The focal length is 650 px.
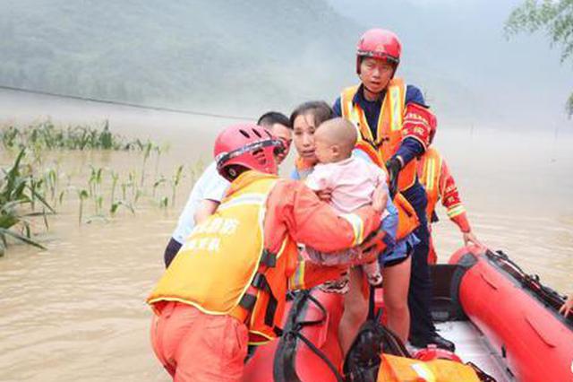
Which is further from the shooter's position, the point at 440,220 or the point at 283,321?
the point at 440,220

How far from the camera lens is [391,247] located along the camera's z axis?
2877mm

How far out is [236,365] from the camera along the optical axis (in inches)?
87.8

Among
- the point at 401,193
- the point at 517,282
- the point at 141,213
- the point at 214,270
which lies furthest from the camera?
the point at 141,213

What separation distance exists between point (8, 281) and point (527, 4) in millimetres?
13281

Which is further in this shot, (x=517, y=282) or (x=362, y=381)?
(x=517, y=282)

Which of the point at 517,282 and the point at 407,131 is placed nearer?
the point at 407,131

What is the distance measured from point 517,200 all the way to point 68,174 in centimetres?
861

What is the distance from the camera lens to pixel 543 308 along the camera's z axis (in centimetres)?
354

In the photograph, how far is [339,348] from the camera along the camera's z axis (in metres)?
3.18

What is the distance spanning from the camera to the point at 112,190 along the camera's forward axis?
8938mm

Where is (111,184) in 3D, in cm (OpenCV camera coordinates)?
(-280, -11, 1034)

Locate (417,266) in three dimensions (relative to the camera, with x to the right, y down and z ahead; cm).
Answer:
(74, 43, 365)

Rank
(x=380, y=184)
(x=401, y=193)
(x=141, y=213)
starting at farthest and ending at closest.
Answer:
1. (x=141, y=213)
2. (x=401, y=193)
3. (x=380, y=184)

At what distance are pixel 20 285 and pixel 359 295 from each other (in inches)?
134

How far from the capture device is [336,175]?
8.84 feet

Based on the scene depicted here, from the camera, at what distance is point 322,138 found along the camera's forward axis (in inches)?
108

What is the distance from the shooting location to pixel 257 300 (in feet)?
7.64

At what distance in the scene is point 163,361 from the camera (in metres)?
2.33

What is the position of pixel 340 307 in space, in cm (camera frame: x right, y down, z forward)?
(29, 61, 343)

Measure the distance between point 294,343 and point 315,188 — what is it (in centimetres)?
66

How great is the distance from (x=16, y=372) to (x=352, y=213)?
2604mm

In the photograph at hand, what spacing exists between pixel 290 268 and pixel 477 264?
2.45 m
